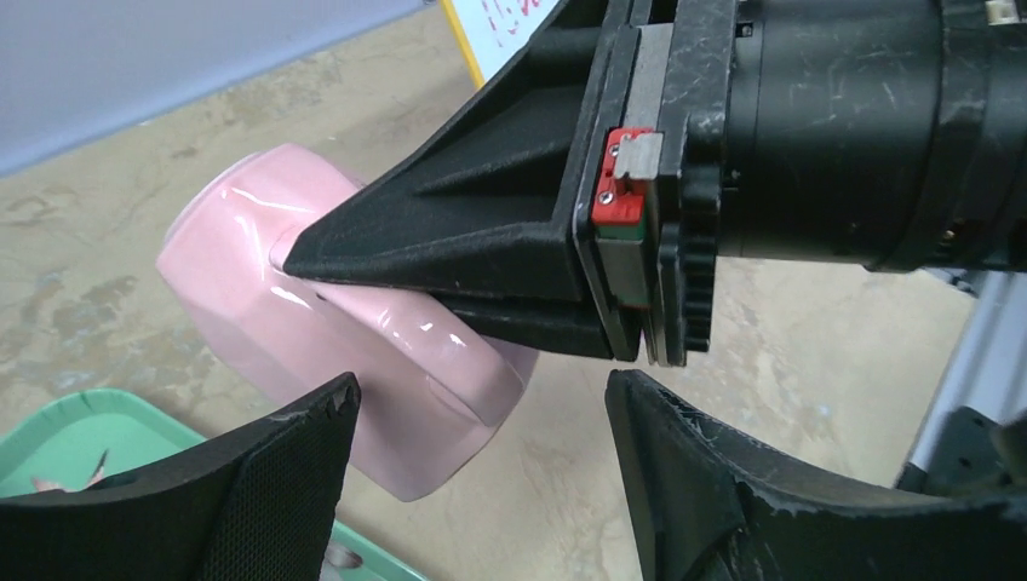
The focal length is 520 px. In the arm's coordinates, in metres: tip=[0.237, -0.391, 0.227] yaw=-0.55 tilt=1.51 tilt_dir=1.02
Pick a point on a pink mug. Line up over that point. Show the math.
Pink mug: pixel (293, 329)
Spot straight below the gripper: (494, 383)
Error right in the image ≈ -0.054 m
Error up in the image ≈ 0.007 m
Image right, in the arm's axes = (cos(yaw), sin(yaw)) = (cos(-0.55), sin(-0.55)) = (0.853, -0.523)
Image up, in the arm's axes = (-sin(yaw), cos(yaw)) = (0.523, 0.853)
Move = error right × image right + error up × image up = -0.054 × (0.853, -0.523) + 0.007 × (0.523, 0.853) = (-0.042, 0.034) m
New position = tip + move = (0.237, -0.391) + (-0.042, 0.034) = (0.195, -0.357) m
Length of the move = √((-0.042)² + 0.034²) = 0.054 m
Lined up already (within 0.02 m)? 0.054 ≥ 0.02, so no
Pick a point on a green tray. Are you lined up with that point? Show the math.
Green tray: pixel (97, 420)
Spot straight below the gripper: (494, 383)
Error right in the image ≈ -0.252 m
Error up in the image ≈ 0.072 m (measured in the arm's xy plane; from this camera angle, the point appears below the landing spot)
Image right, in the arm's axes = (cos(yaw), sin(yaw)) = (cos(-0.55), sin(-0.55)) = (0.853, -0.523)
Image up, in the arm's axes = (-sin(yaw), cos(yaw)) = (0.523, 0.853)
Move = error right × image right + error up × image up = -0.252 × (0.853, -0.523) + 0.072 × (0.523, 0.853) = (-0.177, 0.193) m
New position = tip + move = (0.237, -0.391) + (-0.177, 0.193) = (0.060, -0.198) m
Length of the move = √((-0.177)² + 0.193²) = 0.262 m
Lined up (within 0.02 m)? 0.262 ≥ 0.02, so no
